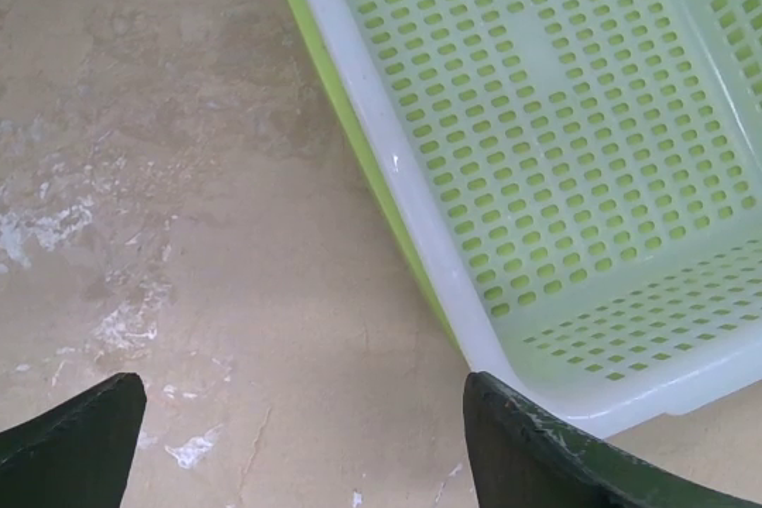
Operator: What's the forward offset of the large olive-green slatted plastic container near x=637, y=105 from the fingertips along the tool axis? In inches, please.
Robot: 8.7
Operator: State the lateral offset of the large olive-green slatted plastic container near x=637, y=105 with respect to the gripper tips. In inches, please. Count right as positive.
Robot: +7.0
